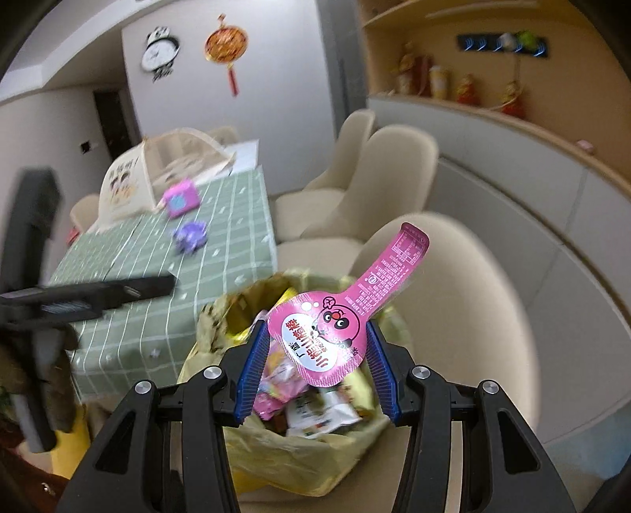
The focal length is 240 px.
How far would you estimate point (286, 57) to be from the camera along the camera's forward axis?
1.505m

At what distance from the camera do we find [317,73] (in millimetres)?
1643

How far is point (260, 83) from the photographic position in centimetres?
162.4

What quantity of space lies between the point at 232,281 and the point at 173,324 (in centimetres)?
11.4

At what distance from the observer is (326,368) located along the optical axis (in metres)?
0.112

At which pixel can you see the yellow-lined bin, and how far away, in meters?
[276, 454], 0.150 meters

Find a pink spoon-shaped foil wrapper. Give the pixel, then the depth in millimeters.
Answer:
(335, 328), 119 millimeters

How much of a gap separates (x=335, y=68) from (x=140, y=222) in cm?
175.6

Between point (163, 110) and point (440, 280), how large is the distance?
244.6 centimetres

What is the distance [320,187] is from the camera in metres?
1.358

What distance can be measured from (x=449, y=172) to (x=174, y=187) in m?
0.873

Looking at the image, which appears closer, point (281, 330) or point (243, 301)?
point (281, 330)

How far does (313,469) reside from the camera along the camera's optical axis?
0.151 meters

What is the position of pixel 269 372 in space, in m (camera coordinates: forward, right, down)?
(0.224, -0.047, 0.107)

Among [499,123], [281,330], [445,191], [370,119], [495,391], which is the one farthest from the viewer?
[370,119]

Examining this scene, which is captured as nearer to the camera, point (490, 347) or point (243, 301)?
point (490, 347)

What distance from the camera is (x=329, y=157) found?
2.193 m

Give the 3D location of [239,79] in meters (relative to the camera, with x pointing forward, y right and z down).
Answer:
(1.559, -0.661, -1.588)

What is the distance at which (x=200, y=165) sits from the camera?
845 millimetres
